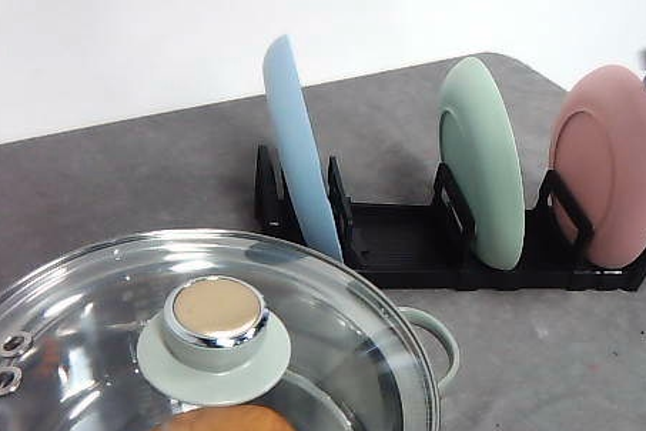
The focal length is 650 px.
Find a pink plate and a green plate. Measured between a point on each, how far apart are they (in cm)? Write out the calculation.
Pink plate: at (608, 154), depth ≈ 60.0 cm
Green plate: at (478, 150), depth ≈ 55.1 cm
Offset across the image ≈ 12.4 cm
Depth offset = 60.0 − 55.1 = 4.9 cm
Total distance = √(offset across the image² + depth offset²) = √(12.4² + 4.9²) = 13.3 cm
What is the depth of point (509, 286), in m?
0.671
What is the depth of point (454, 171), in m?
0.657
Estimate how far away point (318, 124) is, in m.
0.834
